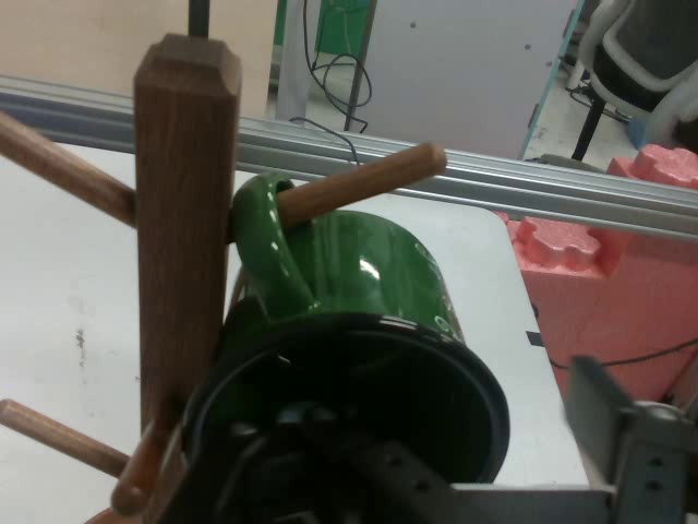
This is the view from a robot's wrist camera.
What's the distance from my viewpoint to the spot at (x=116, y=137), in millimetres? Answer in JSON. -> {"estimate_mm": 881}
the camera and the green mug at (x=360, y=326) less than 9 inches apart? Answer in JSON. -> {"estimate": true}
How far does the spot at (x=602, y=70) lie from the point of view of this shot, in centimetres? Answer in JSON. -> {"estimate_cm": 155.9}
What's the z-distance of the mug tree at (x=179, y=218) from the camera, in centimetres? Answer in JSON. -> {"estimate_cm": 16.9}
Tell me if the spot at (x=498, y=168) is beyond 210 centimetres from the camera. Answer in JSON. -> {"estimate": false}
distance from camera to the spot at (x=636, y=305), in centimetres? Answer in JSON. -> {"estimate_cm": 115.6}
